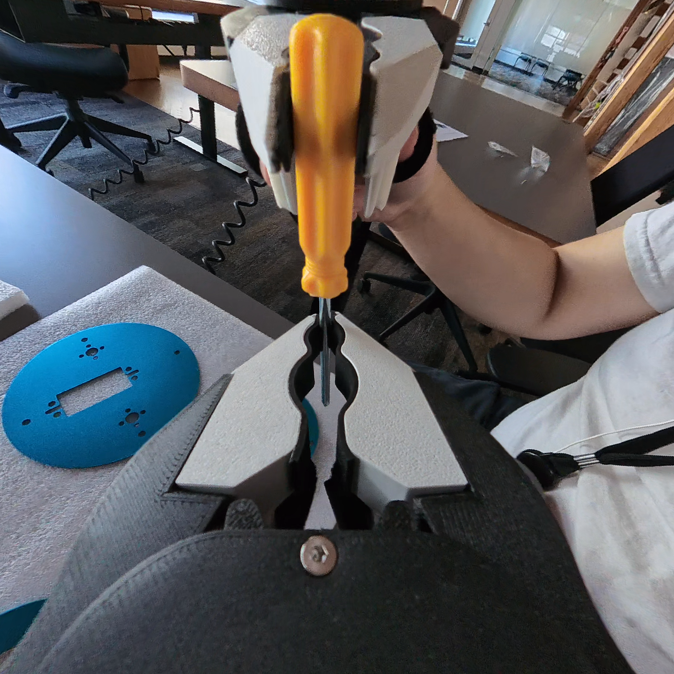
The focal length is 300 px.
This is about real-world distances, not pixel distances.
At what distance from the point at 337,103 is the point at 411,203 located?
169 millimetres

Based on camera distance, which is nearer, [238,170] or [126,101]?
[238,170]

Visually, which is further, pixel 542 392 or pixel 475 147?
pixel 475 147

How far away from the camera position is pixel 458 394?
456 millimetres

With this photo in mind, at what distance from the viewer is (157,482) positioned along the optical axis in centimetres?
6.4

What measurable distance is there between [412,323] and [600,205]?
76.0 centimetres

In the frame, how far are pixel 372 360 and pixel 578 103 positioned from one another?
707.0 cm

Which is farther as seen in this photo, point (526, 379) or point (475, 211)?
point (526, 379)

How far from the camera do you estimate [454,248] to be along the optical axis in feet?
0.862

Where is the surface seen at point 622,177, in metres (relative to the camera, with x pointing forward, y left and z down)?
(0.795, -0.722, -0.401)

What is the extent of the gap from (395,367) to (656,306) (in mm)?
308

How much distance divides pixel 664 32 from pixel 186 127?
4749 millimetres

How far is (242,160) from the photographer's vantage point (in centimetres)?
207.4

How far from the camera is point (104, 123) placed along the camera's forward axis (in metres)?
1.584

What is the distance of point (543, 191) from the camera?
555 mm

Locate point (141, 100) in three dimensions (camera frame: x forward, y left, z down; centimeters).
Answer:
(230.7, 148.2, -179.4)

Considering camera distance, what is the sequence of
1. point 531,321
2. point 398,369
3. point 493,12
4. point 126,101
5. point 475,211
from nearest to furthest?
point 398,369, point 475,211, point 531,321, point 126,101, point 493,12

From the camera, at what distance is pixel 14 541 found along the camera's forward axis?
0.510 feet

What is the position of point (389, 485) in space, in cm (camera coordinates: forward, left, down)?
(6.5, -1.1, 3.2)

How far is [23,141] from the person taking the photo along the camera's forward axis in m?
1.590

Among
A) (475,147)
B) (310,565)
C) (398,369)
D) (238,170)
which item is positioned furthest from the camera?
(238,170)

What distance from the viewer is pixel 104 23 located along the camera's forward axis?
968 mm

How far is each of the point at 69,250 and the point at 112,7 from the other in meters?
1.368
